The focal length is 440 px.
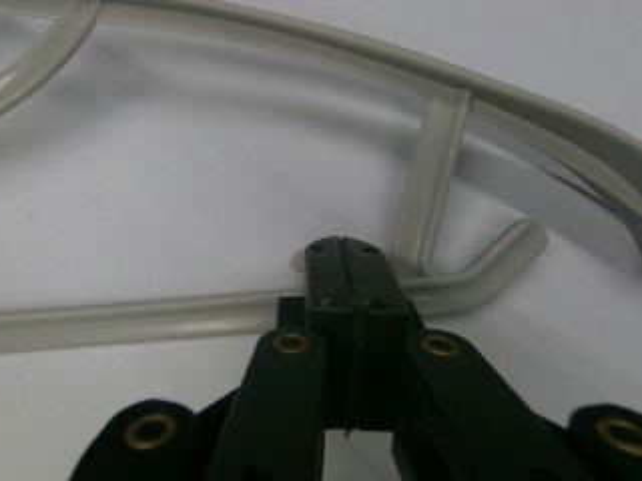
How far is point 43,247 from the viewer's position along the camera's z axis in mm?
120

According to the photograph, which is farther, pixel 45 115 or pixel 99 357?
pixel 45 115

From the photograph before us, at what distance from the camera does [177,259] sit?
0.397 ft

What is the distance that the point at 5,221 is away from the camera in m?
0.122

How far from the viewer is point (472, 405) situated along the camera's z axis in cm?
6.0

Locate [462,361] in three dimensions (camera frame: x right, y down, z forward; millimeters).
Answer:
(22, 19, 70)

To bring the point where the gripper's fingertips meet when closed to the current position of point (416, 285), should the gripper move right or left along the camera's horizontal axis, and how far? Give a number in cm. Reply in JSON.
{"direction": "right", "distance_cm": 1.9}

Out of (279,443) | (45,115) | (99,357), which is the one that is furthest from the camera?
(45,115)

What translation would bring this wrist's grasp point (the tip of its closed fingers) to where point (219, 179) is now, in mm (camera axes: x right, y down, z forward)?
(-33, -25, 17)

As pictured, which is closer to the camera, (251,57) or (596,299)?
(596,299)

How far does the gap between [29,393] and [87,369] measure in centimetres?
1.5

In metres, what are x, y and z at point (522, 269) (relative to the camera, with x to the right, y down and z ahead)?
(0.055, 0.008, 0.123)

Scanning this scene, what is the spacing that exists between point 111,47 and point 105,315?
9.3cm

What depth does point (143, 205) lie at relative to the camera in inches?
4.96

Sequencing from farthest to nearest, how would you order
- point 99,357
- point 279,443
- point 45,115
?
point 45,115 > point 99,357 > point 279,443

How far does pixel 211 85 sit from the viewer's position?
0.141 metres

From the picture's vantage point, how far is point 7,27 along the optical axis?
0.145m

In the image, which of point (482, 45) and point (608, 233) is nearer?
point (608, 233)

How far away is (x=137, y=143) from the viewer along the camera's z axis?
0.436 feet

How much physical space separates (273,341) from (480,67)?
0.400 feet

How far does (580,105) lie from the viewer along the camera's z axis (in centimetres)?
14.4

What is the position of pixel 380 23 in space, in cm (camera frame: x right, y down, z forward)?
(2.0, -7.6, 15.3)

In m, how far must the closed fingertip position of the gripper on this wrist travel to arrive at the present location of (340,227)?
0.017

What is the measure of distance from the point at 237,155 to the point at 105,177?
0.133ft

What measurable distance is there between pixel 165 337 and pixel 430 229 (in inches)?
2.88

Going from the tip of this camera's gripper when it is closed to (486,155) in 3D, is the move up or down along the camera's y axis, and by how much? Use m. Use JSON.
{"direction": "up", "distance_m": 0.030}

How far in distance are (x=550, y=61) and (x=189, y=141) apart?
0.122m
